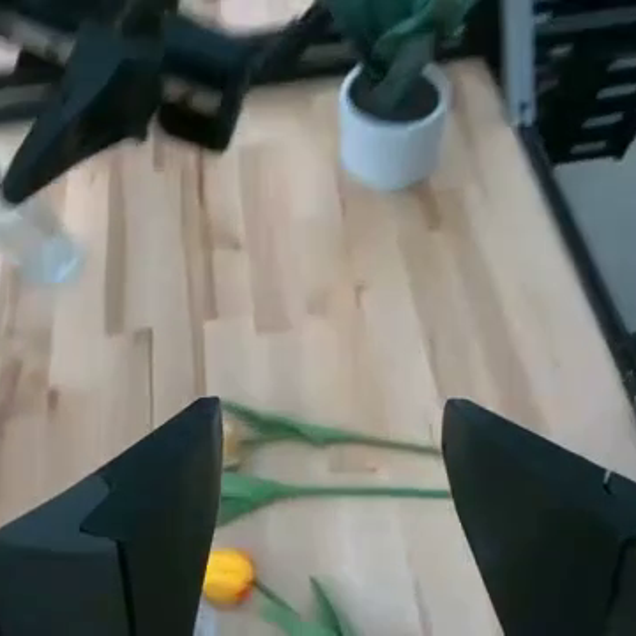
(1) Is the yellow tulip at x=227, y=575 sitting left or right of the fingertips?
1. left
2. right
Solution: 1
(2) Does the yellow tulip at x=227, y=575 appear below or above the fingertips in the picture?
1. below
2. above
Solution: 1
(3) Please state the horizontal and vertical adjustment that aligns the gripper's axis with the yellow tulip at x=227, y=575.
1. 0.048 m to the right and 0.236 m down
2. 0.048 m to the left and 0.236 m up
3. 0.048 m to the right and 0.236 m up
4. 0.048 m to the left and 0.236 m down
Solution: 4
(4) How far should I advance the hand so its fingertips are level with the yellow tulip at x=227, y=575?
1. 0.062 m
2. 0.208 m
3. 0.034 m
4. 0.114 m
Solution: 2
